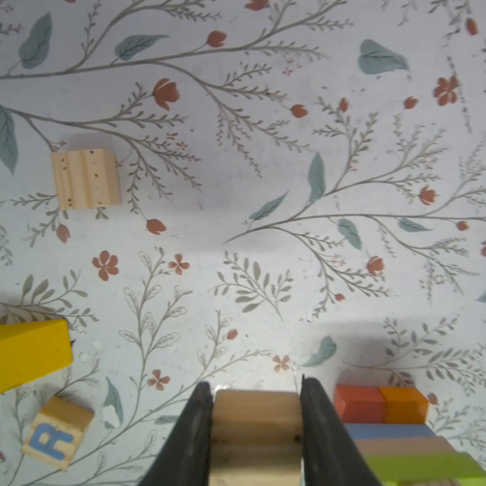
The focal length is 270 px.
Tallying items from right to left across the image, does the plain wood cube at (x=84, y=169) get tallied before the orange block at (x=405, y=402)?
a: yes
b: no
b: no
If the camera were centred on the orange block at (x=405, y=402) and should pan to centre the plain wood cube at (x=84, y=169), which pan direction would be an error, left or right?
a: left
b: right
b: right
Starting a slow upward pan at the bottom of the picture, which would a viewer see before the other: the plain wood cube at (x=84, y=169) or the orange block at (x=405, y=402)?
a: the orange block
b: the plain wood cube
a: the orange block
